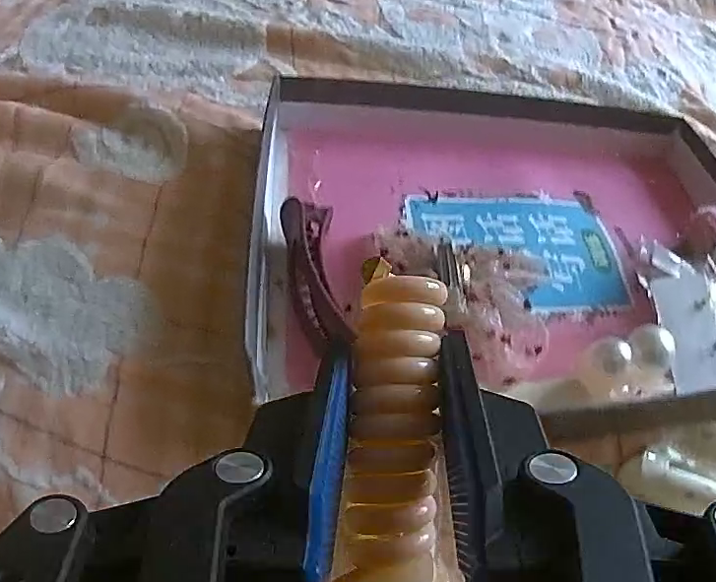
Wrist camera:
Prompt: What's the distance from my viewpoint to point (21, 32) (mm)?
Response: 426 mm from the camera.

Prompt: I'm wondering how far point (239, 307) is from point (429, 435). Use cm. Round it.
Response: It comes to 19 cm.

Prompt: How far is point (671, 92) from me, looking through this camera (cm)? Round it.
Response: Point (671, 92) sits about 50 cm away.

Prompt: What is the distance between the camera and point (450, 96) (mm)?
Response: That's 373 mm.

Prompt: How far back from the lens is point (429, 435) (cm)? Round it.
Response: 11 cm.

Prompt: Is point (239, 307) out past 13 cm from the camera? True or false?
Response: true

